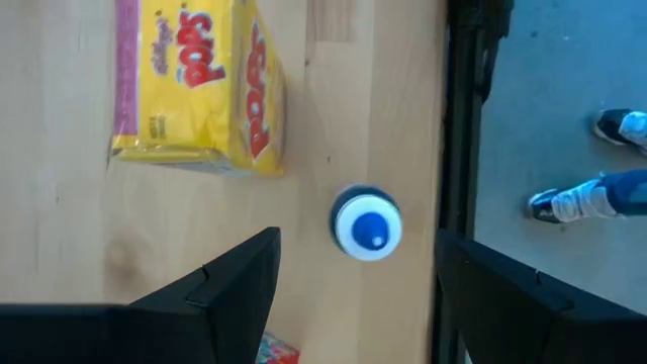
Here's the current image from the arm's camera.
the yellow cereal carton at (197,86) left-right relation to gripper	left
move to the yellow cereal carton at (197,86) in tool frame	left 5.2 cm, up 4.9 cm, forward 1.3 cm
